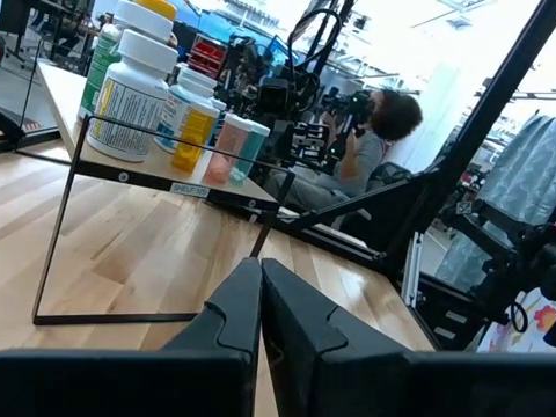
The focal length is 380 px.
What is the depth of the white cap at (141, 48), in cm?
27.1
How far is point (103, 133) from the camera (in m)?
0.285
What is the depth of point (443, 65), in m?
4.628
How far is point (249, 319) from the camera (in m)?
0.069
